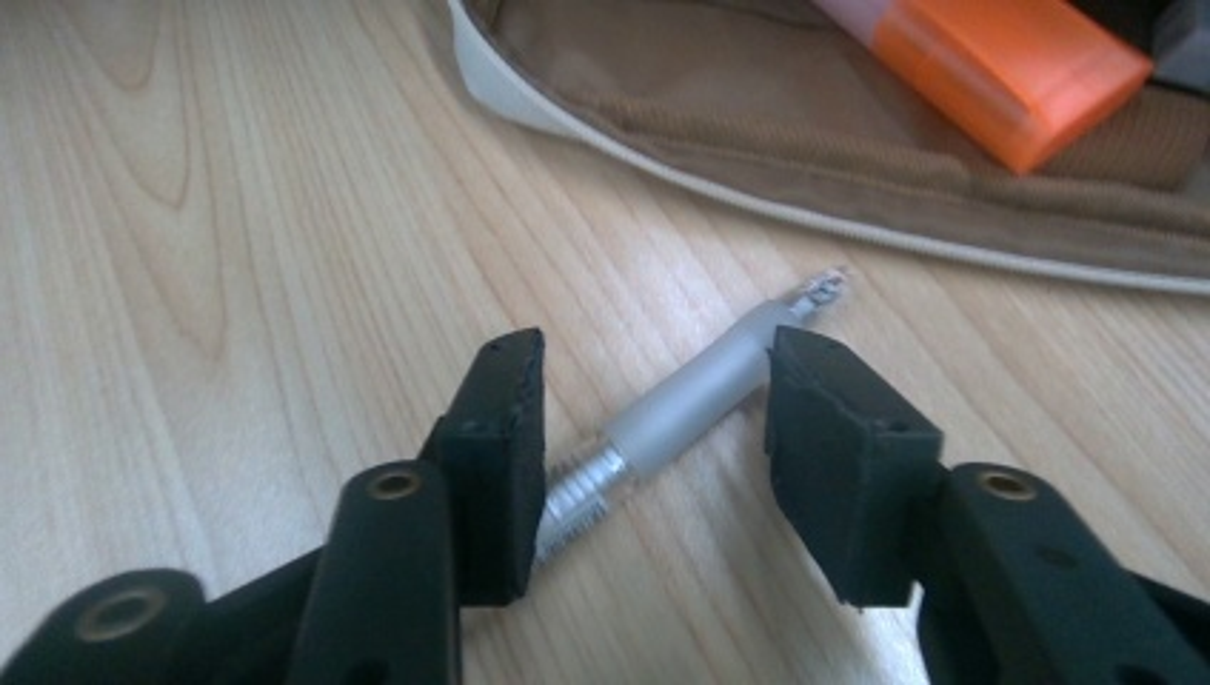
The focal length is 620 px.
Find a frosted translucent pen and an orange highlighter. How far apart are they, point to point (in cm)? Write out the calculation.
Frosted translucent pen: pixel (660, 423), depth ≈ 10.3 cm
Orange highlighter: pixel (1014, 64), depth ≈ 10.6 cm
Offset in the image plane ≈ 8.7 cm
Depth offset = 10.6 - 10.3 = 0.3 cm
Straight-line distance = sqrt(offset in the image plane^2 + depth offset^2) = sqrt(8.7^2 + 0.3^2) = 8.7 cm
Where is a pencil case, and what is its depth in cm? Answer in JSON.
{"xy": [723, 92], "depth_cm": 13.3}
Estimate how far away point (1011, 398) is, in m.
0.112
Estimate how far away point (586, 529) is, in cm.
10.4
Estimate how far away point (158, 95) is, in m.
0.149
